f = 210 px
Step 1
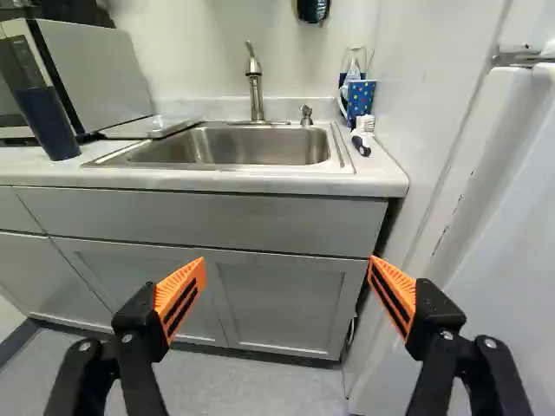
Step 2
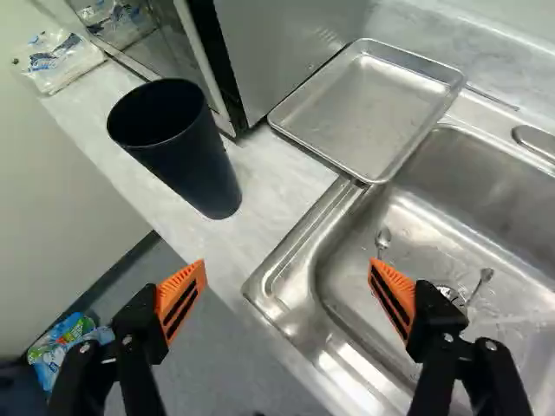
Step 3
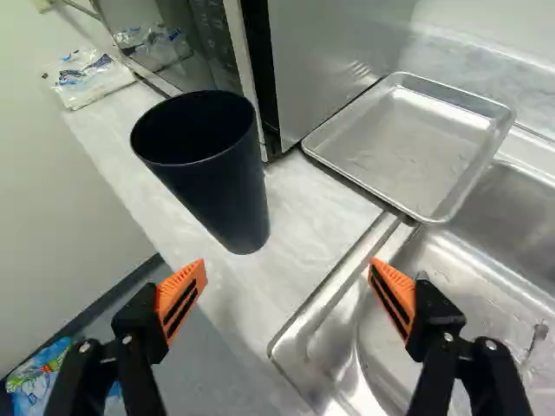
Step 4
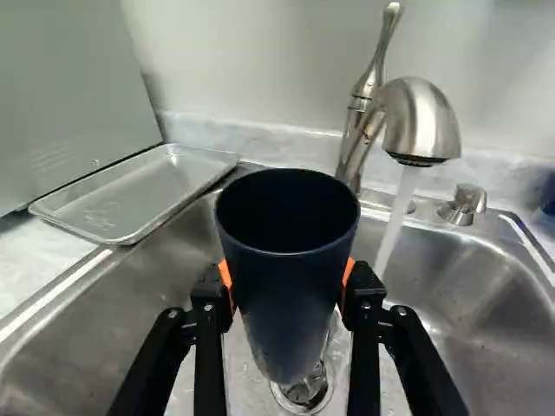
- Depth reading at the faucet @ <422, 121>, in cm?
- Roughly 14.3 centimeters.
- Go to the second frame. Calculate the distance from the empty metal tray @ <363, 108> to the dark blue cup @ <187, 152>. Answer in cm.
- Roughly 34.4 centimeters.
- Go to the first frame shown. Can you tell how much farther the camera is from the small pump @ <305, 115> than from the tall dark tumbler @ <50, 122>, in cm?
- Roughly 31.0 centimeters.
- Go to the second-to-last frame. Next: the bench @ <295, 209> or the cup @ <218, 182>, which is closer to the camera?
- The cup.
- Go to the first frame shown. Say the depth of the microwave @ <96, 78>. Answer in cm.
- Roughly 64.8 centimeters.
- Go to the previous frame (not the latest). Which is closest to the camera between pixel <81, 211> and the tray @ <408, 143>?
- The tray @ <408, 143>.
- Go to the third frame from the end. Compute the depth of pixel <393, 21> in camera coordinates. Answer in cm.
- Roughly 41.0 centimeters.
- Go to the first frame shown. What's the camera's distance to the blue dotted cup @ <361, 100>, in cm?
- Roughly 67.2 centimeters.
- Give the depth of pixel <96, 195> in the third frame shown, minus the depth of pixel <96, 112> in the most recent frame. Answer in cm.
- 39.5 centimeters.
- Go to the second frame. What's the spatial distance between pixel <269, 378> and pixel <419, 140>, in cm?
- Roughly 103.9 centimeters.
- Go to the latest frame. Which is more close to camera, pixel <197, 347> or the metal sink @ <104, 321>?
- Pixel <197, 347>.
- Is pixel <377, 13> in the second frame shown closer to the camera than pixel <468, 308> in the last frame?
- No.
